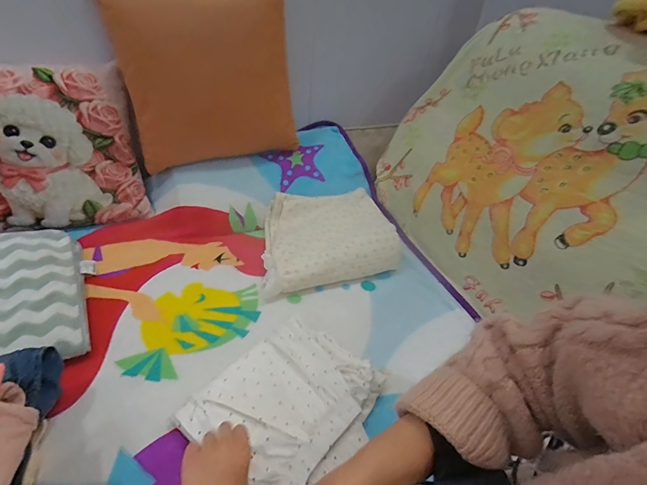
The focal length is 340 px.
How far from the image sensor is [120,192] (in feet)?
2.664

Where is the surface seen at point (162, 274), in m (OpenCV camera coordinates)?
(-0.350, 0.070, 0.742)

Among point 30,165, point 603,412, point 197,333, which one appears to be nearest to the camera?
point 603,412

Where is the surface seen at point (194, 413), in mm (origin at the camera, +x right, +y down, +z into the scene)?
(-190, 252, 504)

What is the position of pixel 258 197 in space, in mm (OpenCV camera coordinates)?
(-170, -118, 898)

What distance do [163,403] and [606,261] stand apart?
72.7cm

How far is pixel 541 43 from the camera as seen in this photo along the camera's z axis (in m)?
0.645

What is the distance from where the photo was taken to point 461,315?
73.9 centimetres

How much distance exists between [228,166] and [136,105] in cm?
23.7

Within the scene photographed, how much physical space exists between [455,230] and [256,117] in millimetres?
567

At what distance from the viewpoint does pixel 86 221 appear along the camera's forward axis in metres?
0.803

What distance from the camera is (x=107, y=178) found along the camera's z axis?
78.4cm

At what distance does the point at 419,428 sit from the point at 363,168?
2.604 ft

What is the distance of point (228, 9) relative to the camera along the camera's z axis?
0.725 meters

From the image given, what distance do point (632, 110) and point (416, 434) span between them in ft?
2.027

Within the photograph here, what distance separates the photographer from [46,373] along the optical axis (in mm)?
479

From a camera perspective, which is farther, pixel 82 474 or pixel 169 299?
pixel 169 299

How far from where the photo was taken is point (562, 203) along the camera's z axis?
1.997ft

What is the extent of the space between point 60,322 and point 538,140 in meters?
0.921

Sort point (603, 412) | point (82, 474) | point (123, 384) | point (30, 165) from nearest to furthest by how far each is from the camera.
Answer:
point (603, 412) < point (82, 474) < point (123, 384) < point (30, 165)

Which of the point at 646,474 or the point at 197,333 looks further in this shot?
the point at 197,333

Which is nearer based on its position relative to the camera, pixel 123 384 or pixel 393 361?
pixel 123 384

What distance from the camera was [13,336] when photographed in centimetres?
54.0
